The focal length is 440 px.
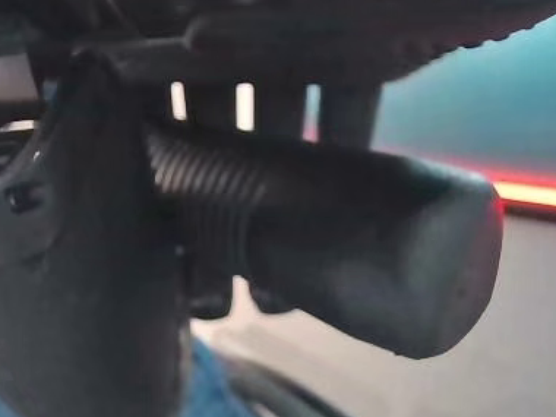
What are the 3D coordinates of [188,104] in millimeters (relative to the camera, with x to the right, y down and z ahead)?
(-19, -21, 90)

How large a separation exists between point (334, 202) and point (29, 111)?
0.048 meters

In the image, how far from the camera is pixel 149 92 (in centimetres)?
8.2

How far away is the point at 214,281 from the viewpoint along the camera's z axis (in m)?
0.091

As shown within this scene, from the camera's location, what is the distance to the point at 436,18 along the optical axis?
0.060 m

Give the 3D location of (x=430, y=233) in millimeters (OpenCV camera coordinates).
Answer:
(23, 4, 72)

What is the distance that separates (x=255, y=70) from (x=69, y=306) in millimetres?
47

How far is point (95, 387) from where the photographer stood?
7.7 centimetres

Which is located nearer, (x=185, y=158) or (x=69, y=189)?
(x=69, y=189)

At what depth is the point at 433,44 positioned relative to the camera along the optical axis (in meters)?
0.066

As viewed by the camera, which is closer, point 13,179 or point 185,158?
point 13,179

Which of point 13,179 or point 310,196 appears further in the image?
point 310,196

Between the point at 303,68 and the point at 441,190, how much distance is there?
2.9 cm

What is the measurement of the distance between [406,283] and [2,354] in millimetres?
68

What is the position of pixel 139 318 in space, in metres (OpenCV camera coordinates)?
(-0.025, 0.020, 0.076)

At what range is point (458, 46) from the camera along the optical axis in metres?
0.067

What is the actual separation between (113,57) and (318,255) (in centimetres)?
4.5

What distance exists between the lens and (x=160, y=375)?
8.6 cm

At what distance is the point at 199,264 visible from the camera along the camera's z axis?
0.285ft

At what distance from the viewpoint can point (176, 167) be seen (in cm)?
8.2
